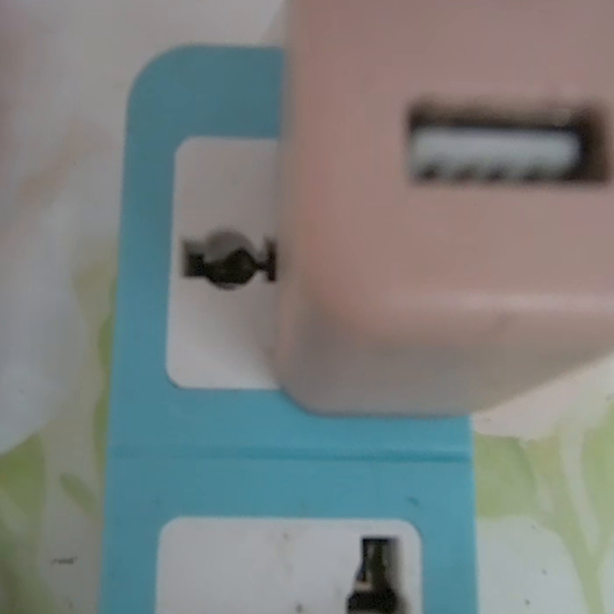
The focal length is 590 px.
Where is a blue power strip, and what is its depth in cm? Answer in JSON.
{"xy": [212, 453], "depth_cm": 7.7}
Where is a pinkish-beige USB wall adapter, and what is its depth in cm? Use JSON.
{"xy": [428, 69], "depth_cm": 5.0}
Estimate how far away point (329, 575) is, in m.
0.07
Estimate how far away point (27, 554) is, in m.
0.11
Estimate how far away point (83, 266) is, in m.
0.11
